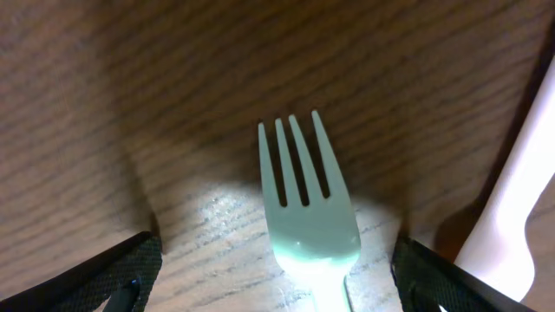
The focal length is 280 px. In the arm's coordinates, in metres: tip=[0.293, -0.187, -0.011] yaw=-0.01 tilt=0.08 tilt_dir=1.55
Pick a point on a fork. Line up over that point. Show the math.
Fork: pixel (313, 230)
Where the gripper would land: (274, 252)
Error right in the image ≈ 0.012 m
Error up in the image ≈ 0.017 m
Image right, in the arm's axes = (cos(yaw), sin(yaw)) = (cos(-0.01), sin(-0.01)) = (1.000, -0.010)
Image up, in the arm's axes = (-sin(yaw), cos(yaw)) = (0.010, 1.000)
Move = error right × image right + error up × image up = 0.012 × (1.000, -0.010) + 0.017 × (0.010, 1.000) = (0.012, 0.017) m
Goal = tip + move = (0.293, -0.187) + (0.012, 0.017) = (0.305, -0.170) m
Length of the move = √(0.012² + 0.017²) = 0.021 m
Already lined up (within 0.02 m)? 0.021 ≥ 0.02, so no
